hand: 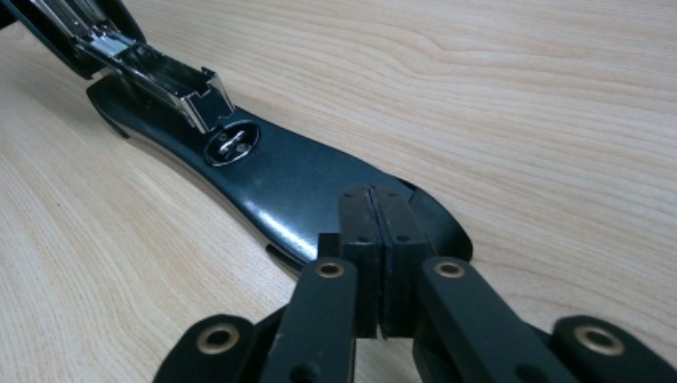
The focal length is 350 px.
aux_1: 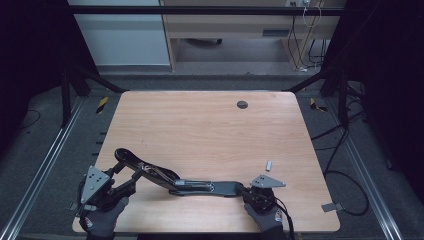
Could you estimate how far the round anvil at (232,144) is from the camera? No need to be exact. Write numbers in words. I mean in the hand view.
Sixteen centimetres

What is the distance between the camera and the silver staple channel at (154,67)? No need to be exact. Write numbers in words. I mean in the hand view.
Sixteen centimetres

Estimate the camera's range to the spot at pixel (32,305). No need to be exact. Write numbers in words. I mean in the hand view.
Fourteen centimetres

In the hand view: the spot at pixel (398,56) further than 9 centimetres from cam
Yes

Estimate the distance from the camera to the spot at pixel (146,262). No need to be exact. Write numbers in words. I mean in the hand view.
Fifteen centimetres

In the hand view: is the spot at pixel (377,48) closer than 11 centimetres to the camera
No

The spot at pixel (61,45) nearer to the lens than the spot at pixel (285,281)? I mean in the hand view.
No

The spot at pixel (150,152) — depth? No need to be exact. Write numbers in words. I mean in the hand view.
Nineteen centimetres

